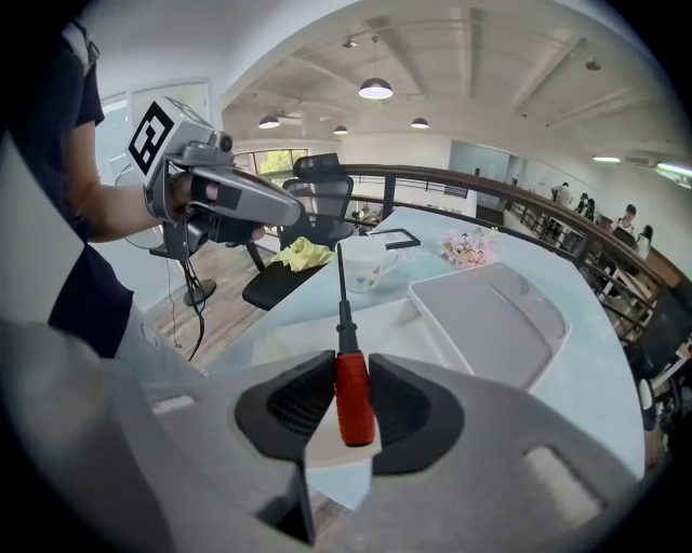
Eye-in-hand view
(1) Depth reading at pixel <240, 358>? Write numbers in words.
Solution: twenty-two centimetres
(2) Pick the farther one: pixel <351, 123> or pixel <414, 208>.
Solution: pixel <351, 123>
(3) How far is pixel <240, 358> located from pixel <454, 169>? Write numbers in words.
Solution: six hundred thirty-four centimetres
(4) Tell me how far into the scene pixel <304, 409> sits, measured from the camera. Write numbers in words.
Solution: seven centimetres
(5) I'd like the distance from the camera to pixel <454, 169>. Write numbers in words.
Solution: four hundred twenty centimetres
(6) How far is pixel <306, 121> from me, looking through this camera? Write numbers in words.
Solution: four hundred twelve centimetres
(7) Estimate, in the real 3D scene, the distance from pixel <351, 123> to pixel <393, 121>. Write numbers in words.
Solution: one hundred thirty-three centimetres
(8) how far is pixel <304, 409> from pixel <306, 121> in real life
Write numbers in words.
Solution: six hundred fifty-five centimetres
